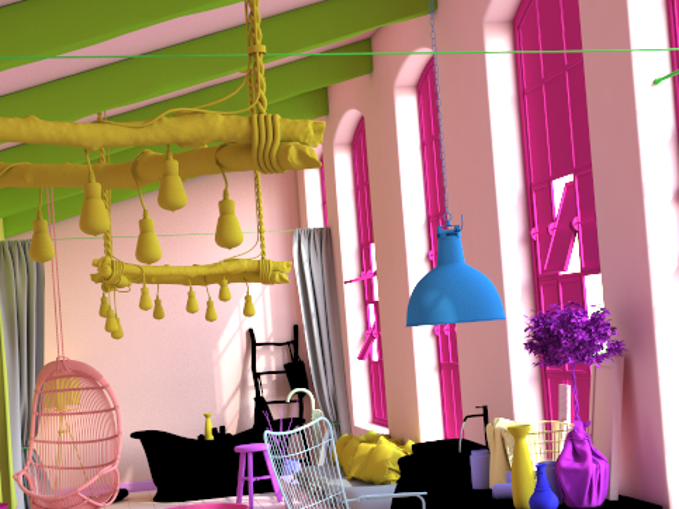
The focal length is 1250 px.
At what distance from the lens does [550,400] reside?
7551mm

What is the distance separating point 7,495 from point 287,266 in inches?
163

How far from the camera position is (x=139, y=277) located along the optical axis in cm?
1061

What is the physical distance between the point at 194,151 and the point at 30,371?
318 inches

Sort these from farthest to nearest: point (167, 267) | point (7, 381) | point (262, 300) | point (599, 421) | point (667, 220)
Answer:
point (262, 300)
point (7, 381)
point (167, 267)
point (599, 421)
point (667, 220)

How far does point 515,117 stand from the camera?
304 inches

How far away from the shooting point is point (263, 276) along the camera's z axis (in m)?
9.85

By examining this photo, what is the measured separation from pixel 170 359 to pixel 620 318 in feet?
29.6

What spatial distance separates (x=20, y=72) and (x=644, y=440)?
4264mm

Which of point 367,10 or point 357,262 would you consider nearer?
point 367,10

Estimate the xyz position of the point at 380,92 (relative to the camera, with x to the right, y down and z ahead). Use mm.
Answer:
(341, -1350, 10407)

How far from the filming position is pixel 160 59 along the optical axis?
8.23m

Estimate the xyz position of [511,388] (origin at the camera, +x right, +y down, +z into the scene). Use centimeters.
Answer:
(105, 82, 760)

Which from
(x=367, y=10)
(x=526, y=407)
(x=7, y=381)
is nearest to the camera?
(x=526, y=407)

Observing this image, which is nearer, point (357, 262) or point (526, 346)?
point (526, 346)

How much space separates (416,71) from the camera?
9.81 metres

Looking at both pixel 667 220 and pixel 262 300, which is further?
pixel 262 300

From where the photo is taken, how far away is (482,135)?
25.7ft

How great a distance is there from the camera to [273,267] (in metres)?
9.86

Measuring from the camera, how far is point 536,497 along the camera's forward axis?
5.52m

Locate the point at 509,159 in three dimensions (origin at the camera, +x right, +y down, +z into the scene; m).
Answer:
(1.05, -0.58, 7.69)

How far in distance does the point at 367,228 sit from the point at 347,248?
422 mm

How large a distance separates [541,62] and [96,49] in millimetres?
2689
